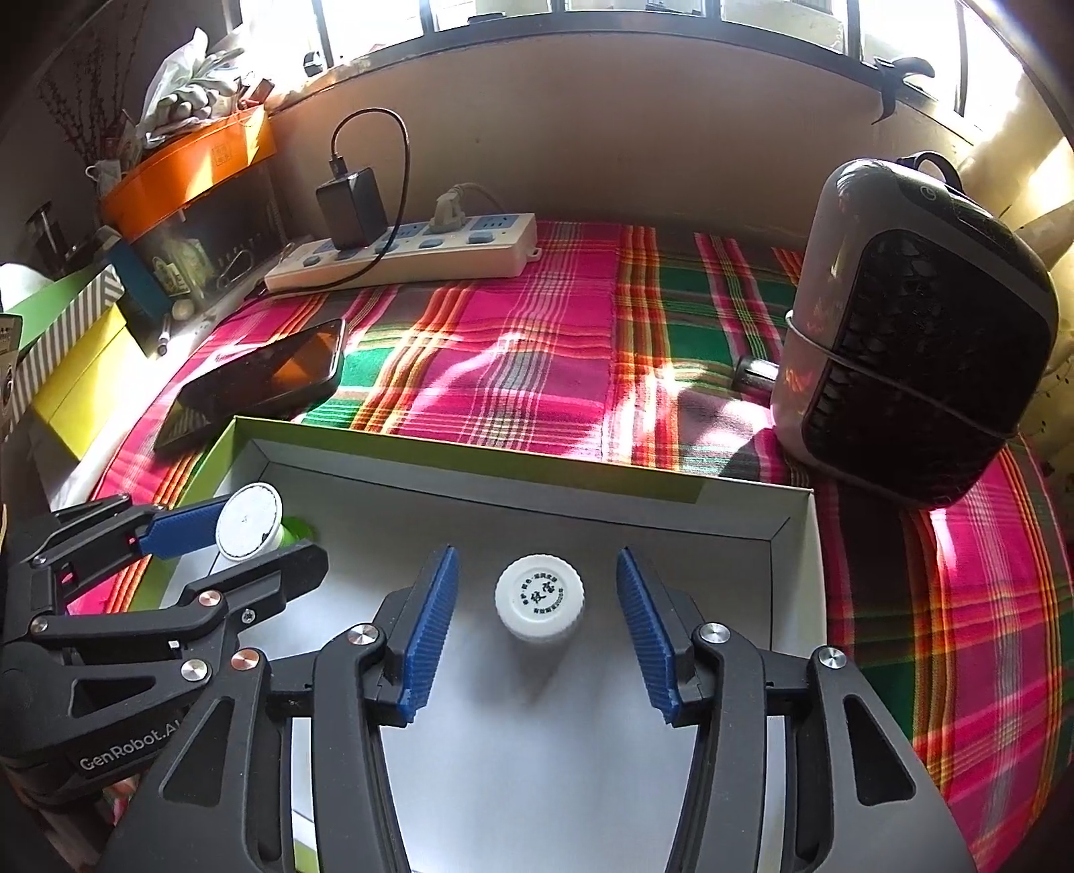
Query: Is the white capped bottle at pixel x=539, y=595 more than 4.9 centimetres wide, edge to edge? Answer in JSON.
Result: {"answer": false}
